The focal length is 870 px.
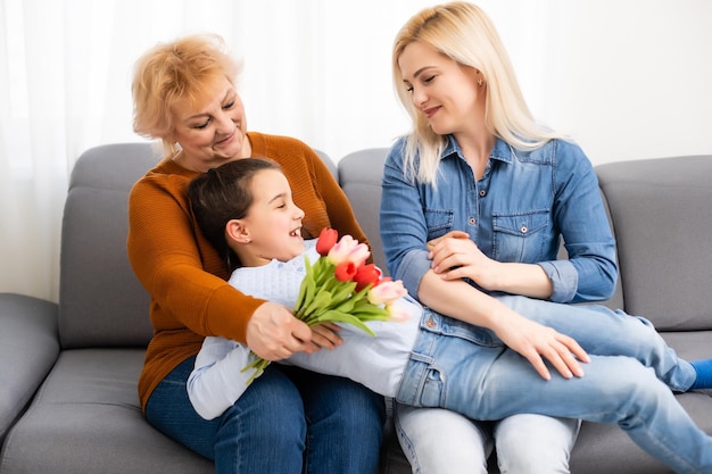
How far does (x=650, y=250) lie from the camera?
8.36ft

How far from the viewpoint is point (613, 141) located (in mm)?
3082

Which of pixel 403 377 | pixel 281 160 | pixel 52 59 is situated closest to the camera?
pixel 403 377

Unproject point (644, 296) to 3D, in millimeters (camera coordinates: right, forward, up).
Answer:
(842, 2529, -173)

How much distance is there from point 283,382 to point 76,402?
1.92ft

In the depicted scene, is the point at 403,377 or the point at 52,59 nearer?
the point at 403,377

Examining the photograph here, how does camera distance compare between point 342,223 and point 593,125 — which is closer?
point 342,223

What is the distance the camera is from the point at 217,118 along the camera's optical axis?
6.64 ft

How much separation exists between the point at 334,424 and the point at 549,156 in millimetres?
796

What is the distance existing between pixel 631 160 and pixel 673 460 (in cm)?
130

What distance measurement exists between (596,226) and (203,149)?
940 mm

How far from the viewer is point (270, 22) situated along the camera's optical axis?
2.83 meters

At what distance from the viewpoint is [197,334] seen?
2031mm

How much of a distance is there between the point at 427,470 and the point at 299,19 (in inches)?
66.3

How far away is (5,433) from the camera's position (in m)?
1.94

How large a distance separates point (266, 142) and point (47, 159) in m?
0.96

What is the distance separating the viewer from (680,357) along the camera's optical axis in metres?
2.29

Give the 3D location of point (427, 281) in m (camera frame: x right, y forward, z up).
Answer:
(0.16, 1.91, -0.10)

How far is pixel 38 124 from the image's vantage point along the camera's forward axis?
110 inches

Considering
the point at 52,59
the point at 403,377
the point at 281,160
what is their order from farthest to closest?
the point at 52,59 > the point at 281,160 > the point at 403,377

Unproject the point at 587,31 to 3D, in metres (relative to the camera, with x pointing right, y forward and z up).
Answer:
(0.80, 3.00, 0.71)

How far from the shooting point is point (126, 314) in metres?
2.50
